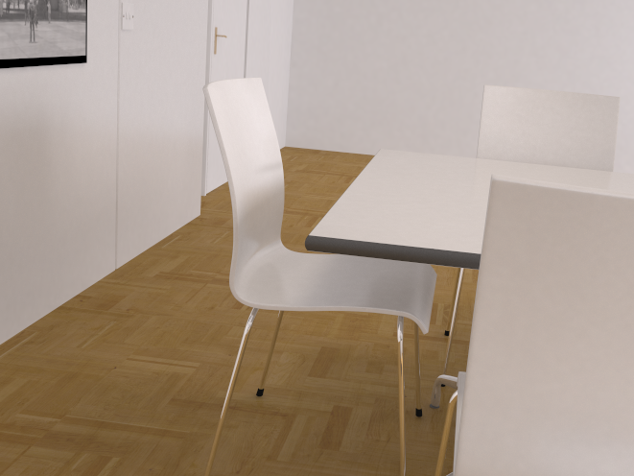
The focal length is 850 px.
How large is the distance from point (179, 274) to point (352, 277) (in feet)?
5.57

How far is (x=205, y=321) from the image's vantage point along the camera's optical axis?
3.13 meters

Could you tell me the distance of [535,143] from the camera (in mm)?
2938

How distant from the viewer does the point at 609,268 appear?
101 centimetres

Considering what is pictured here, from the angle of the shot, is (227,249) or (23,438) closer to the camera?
(23,438)

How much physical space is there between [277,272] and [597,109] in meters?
1.40

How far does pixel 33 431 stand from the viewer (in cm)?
227

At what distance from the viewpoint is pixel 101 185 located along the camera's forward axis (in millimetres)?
3444

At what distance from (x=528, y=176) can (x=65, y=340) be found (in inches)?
63.2

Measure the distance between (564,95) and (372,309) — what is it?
1458 millimetres

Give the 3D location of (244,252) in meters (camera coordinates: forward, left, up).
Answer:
(2.11, 0.18, -0.04)

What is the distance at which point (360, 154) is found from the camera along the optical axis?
746 centimetres

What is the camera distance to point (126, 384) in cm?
258

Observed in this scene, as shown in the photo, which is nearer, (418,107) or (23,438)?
(23,438)

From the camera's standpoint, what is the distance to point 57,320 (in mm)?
3061

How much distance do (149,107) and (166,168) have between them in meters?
0.40

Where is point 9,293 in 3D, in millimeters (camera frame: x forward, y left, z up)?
(2833, 996, -178)

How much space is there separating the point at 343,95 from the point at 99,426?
5477 millimetres

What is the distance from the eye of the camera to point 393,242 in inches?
59.0

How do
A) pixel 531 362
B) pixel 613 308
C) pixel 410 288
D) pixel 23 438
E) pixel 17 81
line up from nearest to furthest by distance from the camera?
pixel 613 308
pixel 531 362
pixel 410 288
pixel 23 438
pixel 17 81

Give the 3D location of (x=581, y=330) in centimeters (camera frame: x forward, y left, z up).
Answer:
(107, -34, -12)

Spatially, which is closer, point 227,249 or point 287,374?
point 287,374

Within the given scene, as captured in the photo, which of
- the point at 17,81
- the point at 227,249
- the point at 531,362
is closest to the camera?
the point at 531,362
